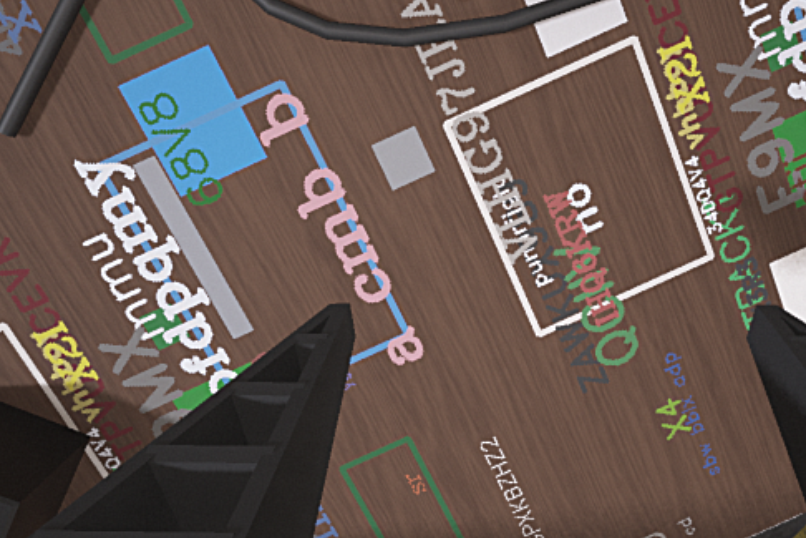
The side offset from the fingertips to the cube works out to 19.3 cm to the left.
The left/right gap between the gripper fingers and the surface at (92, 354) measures 18.3 cm to the left.
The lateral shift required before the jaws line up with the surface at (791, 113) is 11.8 cm to the right.
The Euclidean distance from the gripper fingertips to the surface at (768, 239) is 20.2 cm.
